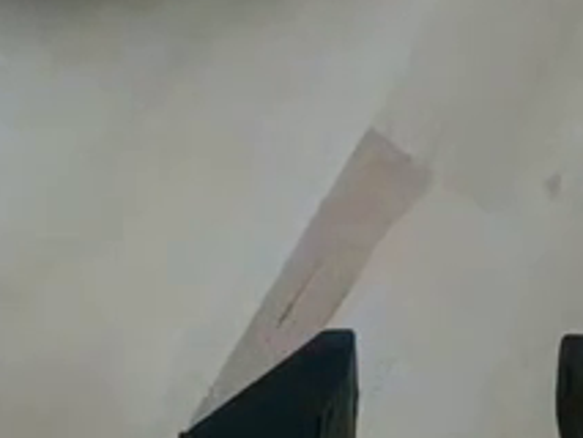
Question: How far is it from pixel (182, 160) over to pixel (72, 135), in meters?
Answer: approximately 0.023 meters

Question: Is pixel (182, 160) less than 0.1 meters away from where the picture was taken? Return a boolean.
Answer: false

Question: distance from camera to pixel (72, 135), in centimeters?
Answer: approximately 19.1 centimeters

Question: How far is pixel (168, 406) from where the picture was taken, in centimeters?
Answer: approximately 18.3 centimeters

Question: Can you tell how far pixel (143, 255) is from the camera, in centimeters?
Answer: approximately 18.9 centimeters

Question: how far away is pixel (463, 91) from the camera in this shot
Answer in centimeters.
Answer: approximately 22.3 centimeters

